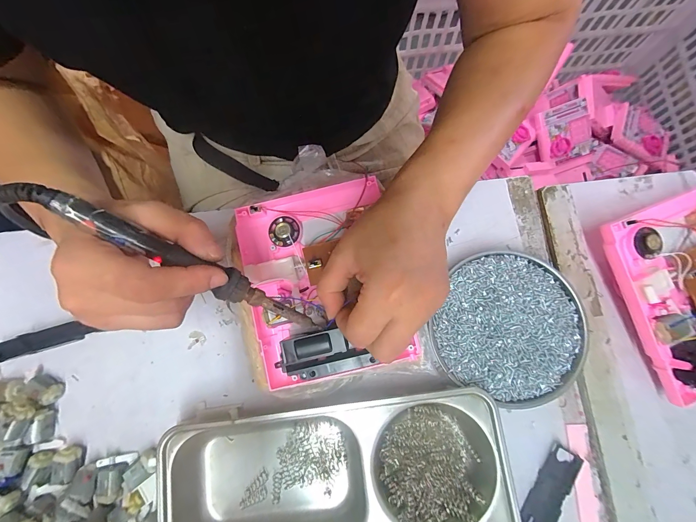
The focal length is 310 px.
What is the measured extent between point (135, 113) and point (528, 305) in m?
0.655

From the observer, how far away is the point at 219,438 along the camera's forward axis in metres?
0.286

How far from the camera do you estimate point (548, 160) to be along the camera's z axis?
2.595ft

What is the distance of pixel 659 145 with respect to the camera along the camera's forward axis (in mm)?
796

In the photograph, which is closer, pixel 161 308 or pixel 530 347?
pixel 161 308

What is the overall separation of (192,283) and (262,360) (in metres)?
0.109

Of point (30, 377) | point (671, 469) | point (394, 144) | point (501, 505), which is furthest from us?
point (394, 144)

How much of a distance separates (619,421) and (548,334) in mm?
98

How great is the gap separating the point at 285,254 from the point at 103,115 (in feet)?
1.541

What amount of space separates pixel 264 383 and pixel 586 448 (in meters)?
0.292

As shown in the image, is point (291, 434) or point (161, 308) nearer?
point (161, 308)

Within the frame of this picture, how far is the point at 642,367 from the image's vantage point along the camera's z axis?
28.1cm

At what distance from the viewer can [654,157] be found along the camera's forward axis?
79.7 cm

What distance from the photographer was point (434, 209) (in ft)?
0.735

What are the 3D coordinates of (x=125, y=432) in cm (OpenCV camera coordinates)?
(-21.2, 16.3, 29.4)

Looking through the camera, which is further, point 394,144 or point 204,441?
point 394,144

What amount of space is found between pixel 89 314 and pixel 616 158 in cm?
109.5

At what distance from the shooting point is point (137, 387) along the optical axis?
301mm

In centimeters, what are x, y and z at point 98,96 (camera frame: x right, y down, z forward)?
(-40.4, -26.5, 49.9)

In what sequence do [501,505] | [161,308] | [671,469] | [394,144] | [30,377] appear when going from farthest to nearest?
[394,144]
[30,377]
[671,469]
[501,505]
[161,308]

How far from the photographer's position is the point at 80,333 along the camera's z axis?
0.307 m

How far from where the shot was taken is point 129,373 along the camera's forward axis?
0.996ft

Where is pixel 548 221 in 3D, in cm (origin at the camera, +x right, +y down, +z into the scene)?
(20.3, -3.9, 31.3)
